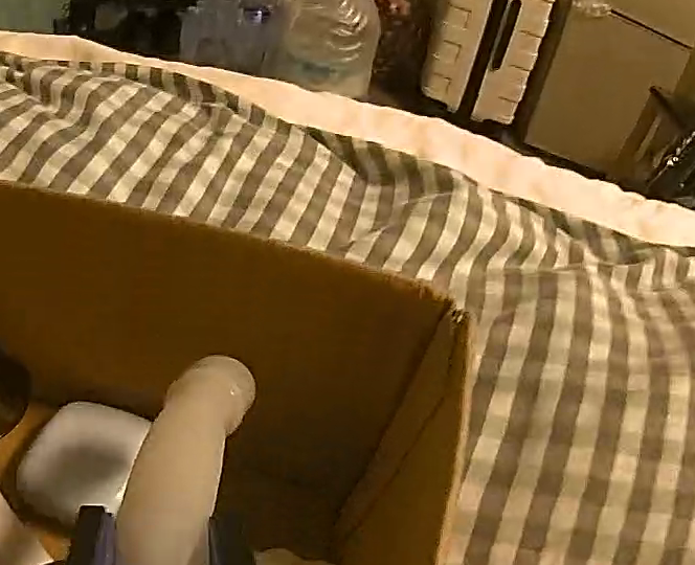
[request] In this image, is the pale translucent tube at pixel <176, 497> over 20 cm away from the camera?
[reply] No
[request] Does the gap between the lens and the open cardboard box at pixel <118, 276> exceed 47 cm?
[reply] No
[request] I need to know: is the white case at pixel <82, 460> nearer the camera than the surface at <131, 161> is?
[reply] Yes
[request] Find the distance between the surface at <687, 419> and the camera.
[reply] I'd say 22.9 cm.
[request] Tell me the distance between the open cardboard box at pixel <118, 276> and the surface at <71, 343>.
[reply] Roughly 4.1 cm.
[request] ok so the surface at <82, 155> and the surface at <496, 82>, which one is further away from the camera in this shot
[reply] That would be the surface at <496, 82>.
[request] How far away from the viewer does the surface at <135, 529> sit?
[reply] It's 11.0 cm away.
